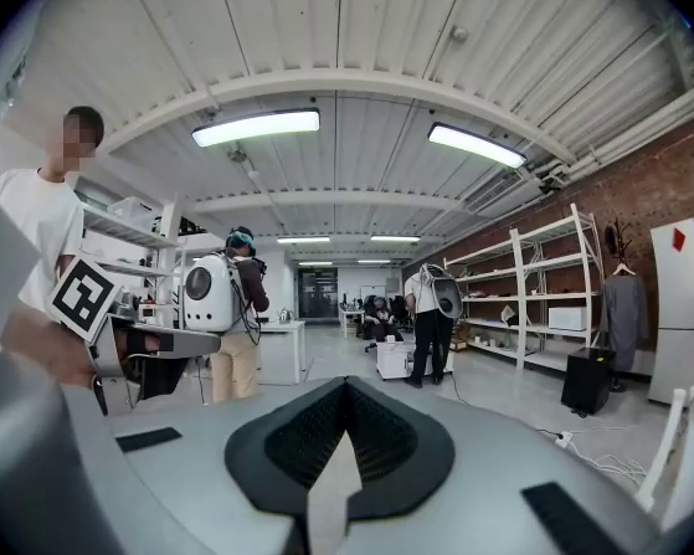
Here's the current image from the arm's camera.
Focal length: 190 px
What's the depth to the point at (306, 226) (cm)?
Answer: About 449.4 centimeters.
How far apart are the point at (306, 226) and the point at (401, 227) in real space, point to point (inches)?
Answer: Roughly 94.9 inches in a straight line.
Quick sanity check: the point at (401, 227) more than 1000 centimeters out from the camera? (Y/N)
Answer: N.
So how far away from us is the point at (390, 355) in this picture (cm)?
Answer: Around 220.2 centimeters.
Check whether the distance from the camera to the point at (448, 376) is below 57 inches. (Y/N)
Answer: N.
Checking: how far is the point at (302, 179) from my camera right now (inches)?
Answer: Maybe 105.9 inches.
